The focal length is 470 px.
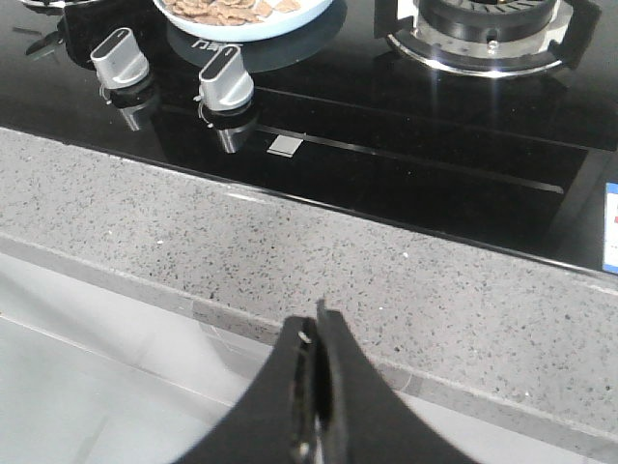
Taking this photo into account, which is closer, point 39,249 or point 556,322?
point 556,322

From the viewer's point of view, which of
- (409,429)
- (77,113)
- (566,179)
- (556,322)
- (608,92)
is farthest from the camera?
(77,113)

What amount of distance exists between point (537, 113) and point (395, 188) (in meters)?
0.12

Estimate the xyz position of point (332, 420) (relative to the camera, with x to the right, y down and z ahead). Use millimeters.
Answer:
(4, 31, 74)

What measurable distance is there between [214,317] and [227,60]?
0.603 feet

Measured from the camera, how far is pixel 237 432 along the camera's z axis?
69 mm

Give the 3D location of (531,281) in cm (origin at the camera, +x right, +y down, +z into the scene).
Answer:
(12.7, 3.4, 27.1)

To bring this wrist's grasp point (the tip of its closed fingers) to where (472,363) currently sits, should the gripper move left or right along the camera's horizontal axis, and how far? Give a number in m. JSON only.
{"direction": "right", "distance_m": 0.083}

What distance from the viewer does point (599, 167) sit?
1.004 ft

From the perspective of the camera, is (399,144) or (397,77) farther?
(397,77)

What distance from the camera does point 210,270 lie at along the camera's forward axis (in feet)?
0.96

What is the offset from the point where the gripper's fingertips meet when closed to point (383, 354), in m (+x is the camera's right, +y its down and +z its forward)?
(0.038, 0.039, 0.137)

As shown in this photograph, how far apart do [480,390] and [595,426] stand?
0.05 meters

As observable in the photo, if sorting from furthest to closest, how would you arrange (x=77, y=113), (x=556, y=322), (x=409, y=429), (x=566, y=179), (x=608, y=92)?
1. (x=77, y=113)
2. (x=608, y=92)
3. (x=566, y=179)
4. (x=556, y=322)
5. (x=409, y=429)

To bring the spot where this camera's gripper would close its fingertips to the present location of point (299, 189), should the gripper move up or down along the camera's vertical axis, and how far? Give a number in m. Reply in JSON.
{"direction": "up", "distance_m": 0.053}

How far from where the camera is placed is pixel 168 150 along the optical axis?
0.35m

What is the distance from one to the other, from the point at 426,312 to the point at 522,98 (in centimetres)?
18.7

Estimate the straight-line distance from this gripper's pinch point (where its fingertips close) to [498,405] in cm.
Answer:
16.3

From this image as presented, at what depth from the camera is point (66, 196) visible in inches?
13.33

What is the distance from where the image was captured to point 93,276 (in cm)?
30.5

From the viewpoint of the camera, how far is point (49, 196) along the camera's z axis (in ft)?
1.12

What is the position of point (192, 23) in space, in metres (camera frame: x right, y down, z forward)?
(-0.098, -0.170, 0.414)

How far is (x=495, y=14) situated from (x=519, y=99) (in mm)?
68

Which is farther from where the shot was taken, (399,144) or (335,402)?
(399,144)

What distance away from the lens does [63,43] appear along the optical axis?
0.45 metres

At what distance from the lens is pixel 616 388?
0.23 m

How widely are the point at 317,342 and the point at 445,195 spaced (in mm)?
228
